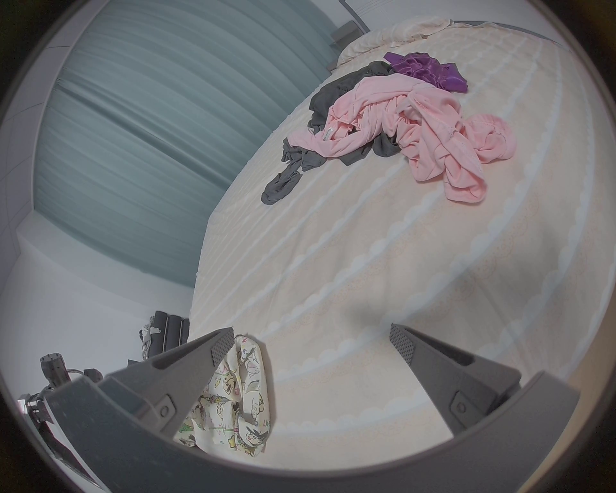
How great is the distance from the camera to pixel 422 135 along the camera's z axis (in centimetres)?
14.4

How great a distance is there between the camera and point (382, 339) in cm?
14.4

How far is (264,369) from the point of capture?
22.8cm

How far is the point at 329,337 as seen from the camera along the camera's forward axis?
18.4 cm

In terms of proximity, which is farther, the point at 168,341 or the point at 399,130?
the point at 168,341

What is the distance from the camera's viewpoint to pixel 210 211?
5.022 ft

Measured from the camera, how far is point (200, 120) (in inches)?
38.38

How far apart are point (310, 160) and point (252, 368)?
0.45 metres

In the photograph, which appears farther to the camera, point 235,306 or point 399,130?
point 235,306

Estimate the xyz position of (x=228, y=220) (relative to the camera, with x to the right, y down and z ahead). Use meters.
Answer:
(-0.366, -0.126, 0.723)

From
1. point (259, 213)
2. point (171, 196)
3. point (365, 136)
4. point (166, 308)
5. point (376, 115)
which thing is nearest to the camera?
point (376, 115)

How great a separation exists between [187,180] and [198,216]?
38.8cm

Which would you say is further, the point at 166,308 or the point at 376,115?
the point at 166,308

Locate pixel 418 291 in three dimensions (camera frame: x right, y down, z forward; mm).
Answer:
(108, 43, 140)

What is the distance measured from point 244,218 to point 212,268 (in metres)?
0.25

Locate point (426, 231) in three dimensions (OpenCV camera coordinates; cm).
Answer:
(12.9, -1.7, 15.5)

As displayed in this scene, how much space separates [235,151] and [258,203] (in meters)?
1.09

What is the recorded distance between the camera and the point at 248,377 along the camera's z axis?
0.740ft

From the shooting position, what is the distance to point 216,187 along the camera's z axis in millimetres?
1392

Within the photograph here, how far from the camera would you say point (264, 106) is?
3.540ft

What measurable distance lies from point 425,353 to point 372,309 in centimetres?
11.5

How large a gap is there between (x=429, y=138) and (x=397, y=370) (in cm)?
24.1

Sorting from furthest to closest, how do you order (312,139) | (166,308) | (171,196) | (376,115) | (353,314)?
(166,308)
(171,196)
(312,139)
(376,115)
(353,314)
